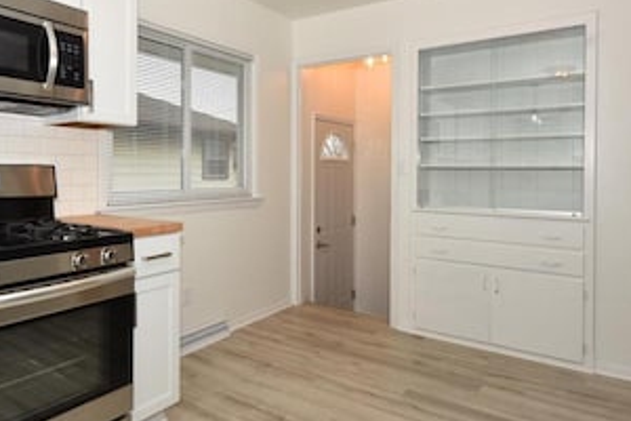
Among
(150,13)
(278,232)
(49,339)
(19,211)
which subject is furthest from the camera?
(278,232)

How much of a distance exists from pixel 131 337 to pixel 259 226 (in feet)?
6.89

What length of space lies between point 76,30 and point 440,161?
2.72 metres

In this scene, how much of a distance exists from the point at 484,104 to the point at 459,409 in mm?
2079

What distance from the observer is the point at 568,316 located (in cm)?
340

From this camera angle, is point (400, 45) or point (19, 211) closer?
point (19, 211)

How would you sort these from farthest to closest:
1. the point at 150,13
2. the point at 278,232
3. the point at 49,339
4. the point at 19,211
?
the point at 278,232
the point at 150,13
the point at 19,211
the point at 49,339

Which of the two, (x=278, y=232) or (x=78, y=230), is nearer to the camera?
(x=78, y=230)

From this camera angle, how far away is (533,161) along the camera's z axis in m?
3.57

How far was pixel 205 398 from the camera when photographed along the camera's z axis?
8.80 feet

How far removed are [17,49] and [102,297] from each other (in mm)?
1037

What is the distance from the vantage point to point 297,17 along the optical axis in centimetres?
423

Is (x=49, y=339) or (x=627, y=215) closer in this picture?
(x=49, y=339)

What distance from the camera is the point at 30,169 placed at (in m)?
2.23

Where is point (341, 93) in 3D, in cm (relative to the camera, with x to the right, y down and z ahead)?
(23, -120, 504)

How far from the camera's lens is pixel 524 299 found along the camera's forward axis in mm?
3519

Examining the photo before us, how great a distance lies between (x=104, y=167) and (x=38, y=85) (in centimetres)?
83

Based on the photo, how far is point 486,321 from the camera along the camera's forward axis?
12.0ft

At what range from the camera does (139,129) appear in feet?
9.86

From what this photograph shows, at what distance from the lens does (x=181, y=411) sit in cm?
253

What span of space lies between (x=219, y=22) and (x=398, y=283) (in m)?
2.38

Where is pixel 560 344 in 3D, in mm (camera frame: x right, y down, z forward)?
(1487, 808, 3438)

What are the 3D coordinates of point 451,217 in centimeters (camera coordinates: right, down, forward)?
(93, 3, 374)
